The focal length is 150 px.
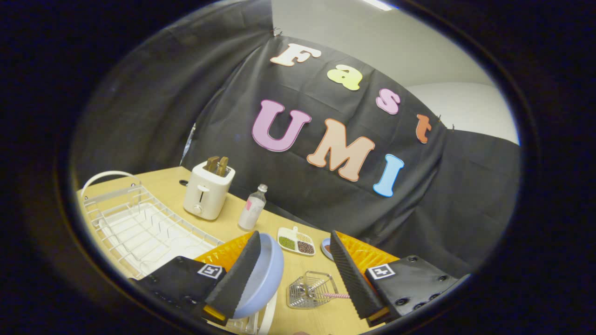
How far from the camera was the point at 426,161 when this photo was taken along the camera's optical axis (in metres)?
0.860

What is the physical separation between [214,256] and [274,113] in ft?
2.853

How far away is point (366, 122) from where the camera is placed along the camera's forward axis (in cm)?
85.4

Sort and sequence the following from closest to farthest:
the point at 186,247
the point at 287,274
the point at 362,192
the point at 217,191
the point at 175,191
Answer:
the point at 186,247, the point at 287,274, the point at 217,191, the point at 175,191, the point at 362,192

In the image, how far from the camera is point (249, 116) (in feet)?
2.589

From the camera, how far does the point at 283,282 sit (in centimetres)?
30.4

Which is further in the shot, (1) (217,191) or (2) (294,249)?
(2) (294,249)

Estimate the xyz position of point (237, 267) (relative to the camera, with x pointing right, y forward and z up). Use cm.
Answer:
(-4.1, 7.5, -7.0)

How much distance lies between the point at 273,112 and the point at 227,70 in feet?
1.569

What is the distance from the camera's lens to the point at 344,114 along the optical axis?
0.837m

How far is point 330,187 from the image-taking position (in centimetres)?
85.7

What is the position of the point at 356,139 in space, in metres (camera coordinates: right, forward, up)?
(0.333, 0.851, 0.235)

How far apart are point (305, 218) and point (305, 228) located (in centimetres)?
19.5

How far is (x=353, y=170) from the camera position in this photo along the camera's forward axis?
85.8cm

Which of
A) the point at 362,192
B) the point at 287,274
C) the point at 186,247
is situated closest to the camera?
the point at 186,247

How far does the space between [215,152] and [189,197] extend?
0.484 m

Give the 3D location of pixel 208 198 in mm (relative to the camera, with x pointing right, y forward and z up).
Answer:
(-275, 387, -83)

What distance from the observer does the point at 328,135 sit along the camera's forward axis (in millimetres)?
838

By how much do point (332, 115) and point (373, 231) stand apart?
891mm

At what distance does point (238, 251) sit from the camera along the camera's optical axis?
0.099m

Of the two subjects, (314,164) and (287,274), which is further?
(314,164)

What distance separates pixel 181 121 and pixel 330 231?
3.731ft

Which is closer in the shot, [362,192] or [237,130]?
[237,130]
